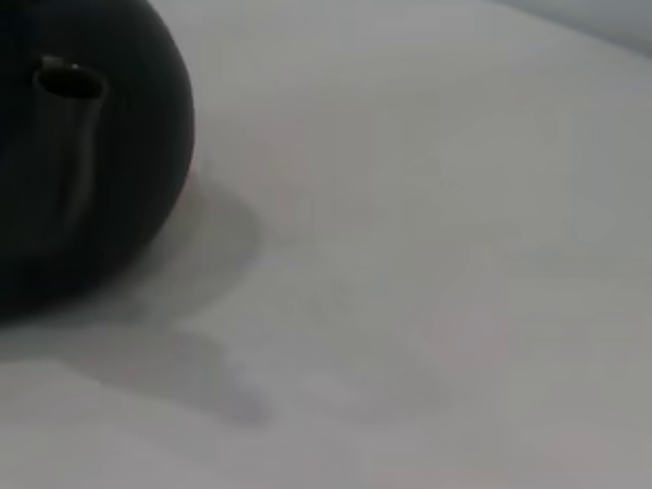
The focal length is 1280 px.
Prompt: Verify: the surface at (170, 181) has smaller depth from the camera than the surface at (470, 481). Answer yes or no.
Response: no

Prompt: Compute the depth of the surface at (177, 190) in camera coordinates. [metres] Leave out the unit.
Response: 0.368

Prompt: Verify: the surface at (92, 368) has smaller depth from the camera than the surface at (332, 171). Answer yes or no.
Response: yes

